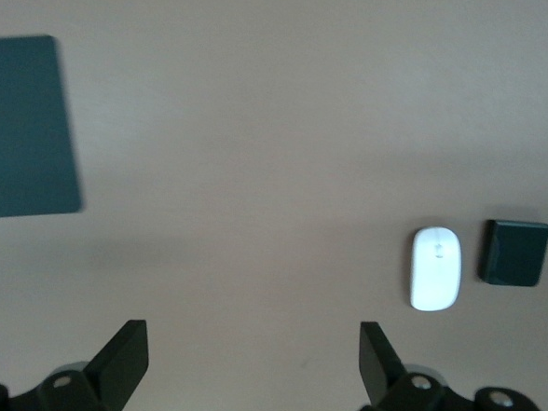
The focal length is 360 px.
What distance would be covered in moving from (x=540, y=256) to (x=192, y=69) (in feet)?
1.60

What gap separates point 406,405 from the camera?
0.09 metres

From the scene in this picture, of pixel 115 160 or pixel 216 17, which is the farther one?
pixel 115 160

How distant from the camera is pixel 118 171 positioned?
44.1 cm

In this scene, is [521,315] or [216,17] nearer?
[216,17]

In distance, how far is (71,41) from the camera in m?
0.41

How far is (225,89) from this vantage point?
1.391 feet

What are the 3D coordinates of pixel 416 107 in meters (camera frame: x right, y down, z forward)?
(0.171, -0.118, 0.431)

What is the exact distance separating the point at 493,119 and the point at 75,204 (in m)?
0.53

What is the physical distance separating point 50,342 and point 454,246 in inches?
21.37

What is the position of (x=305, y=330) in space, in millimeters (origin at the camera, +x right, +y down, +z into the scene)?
(42, 168, 485)

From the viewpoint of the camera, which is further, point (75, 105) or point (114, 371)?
point (75, 105)

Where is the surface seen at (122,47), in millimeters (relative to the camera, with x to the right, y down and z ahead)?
(-174, -182, 413)

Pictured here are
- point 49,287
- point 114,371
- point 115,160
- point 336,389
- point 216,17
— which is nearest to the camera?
point 114,371

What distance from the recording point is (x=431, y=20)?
0.41m

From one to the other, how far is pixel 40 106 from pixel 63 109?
0.088 feet

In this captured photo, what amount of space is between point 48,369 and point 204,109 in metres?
0.41

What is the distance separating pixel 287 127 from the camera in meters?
0.43

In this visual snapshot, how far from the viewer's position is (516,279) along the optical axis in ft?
1.51

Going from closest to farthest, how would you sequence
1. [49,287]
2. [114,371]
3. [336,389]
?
[114,371] → [49,287] → [336,389]

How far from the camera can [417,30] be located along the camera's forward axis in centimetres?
41.3

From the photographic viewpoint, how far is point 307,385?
50.1 cm

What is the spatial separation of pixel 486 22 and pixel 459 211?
0.22 m
